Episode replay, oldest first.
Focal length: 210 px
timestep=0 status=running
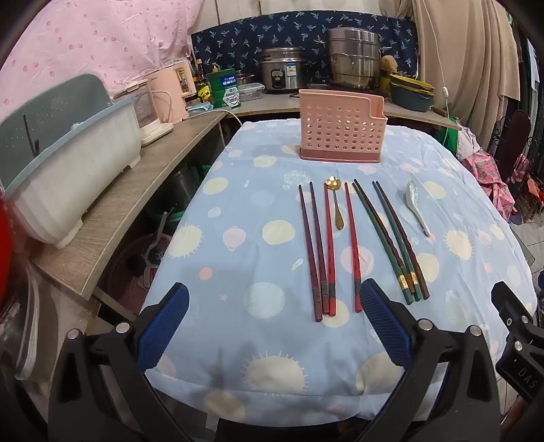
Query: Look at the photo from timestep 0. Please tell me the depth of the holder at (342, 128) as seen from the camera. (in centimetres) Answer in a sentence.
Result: The camera depth at the holder at (342, 128) is 37.0 centimeters.
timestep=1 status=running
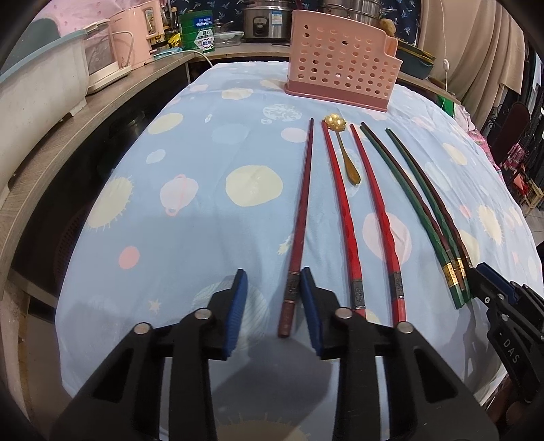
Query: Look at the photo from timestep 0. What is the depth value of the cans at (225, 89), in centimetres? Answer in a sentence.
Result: Along the camera's viewing axis, the cans at (225, 89) are 72.0 centimeters out.
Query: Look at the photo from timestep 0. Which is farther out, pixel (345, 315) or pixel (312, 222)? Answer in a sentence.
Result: From the camera's viewpoint, the farther of pixel (345, 315) and pixel (312, 222) is pixel (312, 222).
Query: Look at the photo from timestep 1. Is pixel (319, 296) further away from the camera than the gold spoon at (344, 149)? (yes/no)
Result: No.
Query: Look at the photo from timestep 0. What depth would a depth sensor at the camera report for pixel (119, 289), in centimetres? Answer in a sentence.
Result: The z-distance from the camera to pixel (119, 289) is 51.5 centimeters.
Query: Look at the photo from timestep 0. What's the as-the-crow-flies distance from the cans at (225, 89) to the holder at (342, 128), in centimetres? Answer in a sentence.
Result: In the real scene, the cans at (225, 89) and the holder at (342, 128) are separated by 59.8 centimeters, point to point.
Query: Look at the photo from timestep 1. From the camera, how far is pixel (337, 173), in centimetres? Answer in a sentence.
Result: Pixel (337, 173) is at a depth of 18.0 centimeters.
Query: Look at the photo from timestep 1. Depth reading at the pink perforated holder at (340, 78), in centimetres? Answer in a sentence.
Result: Along the camera's viewing axis, the pink perforated holder at (340, 78) is 25.5 centimeters out.
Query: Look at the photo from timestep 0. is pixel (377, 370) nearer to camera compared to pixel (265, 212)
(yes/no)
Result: Yes.
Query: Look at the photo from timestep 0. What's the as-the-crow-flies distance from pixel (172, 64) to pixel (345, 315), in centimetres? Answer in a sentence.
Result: Between pixel (172, 64) and pixel (345, 315), the distance is 89.4 centimeters.
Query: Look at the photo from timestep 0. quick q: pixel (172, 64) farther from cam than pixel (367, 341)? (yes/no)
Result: Yes.
